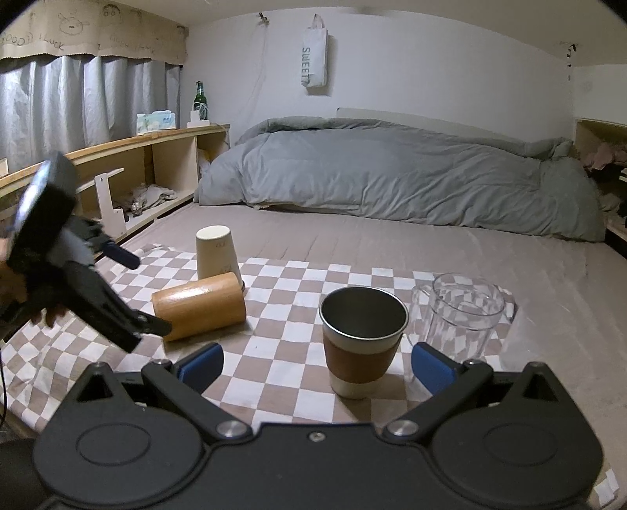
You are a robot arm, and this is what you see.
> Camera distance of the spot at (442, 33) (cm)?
99.6 centimeters.
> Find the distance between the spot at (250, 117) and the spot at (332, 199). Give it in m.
0.716 meters.
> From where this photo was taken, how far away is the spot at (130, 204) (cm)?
87.4 centimeters.
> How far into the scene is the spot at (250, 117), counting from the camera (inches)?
52.2 inches.
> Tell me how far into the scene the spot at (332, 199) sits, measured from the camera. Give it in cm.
105.8 centimeters.
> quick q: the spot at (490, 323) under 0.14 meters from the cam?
Nope.
